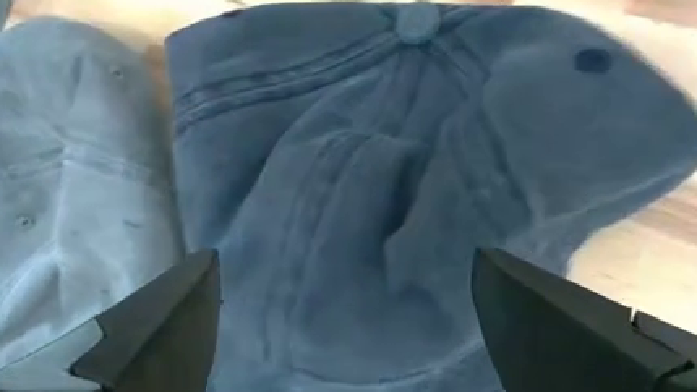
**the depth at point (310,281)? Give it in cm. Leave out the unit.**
17.0

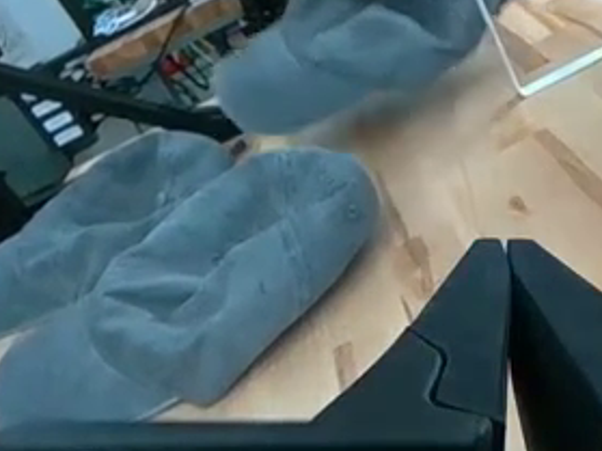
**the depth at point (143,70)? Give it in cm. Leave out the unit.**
182.6

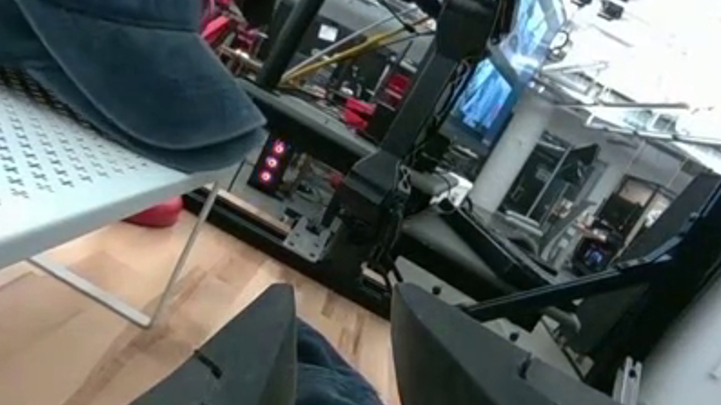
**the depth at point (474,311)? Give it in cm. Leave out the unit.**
78.0

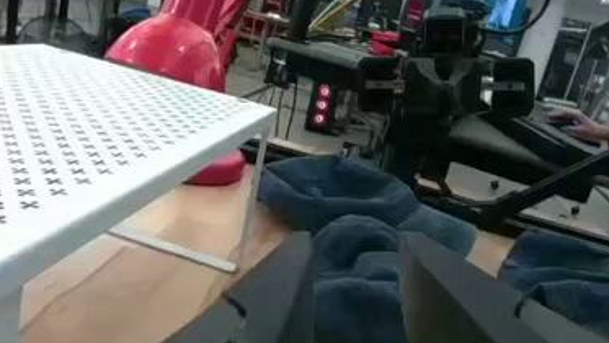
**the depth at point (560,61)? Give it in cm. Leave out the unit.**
293.1

